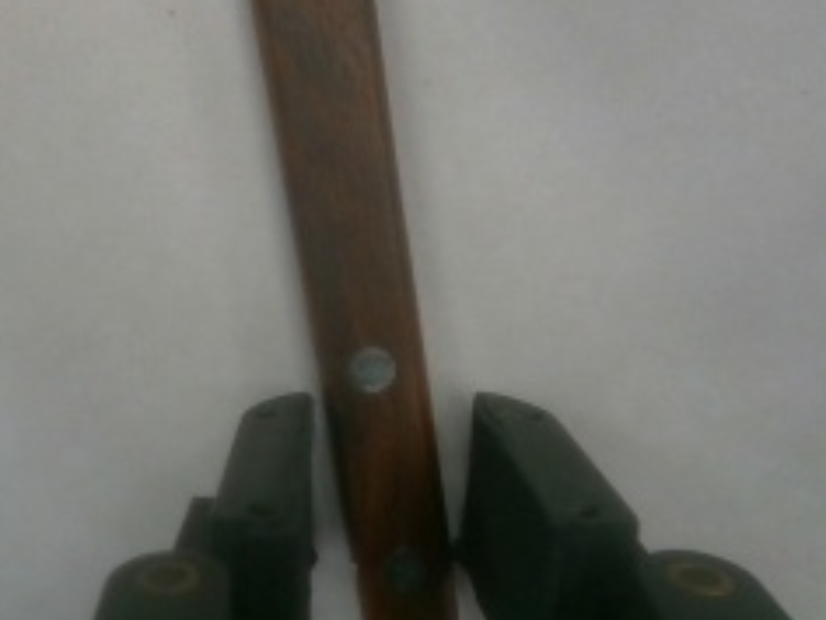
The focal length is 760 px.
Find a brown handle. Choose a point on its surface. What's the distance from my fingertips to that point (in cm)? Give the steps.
Where the fingertips would meet: at (384, 447), depth ≈ 11.2 cm
Brown handle: at (337, 26), depth ≈ 8.6 cm
Ahead = object depth − fingertip depth = 8.6 − 11.2 = -2.6 cm
Right of the fingertips ≈ -0.7 cm
Down from the fingertips ≈ -4.9 cm
Distance = √(ahead² + right² + down²) = √((-2.6)² + (-0.7)² + (-4.9)²) = 5.6 cm
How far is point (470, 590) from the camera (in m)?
0.093
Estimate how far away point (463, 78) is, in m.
0.107
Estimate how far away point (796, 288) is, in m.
0.107
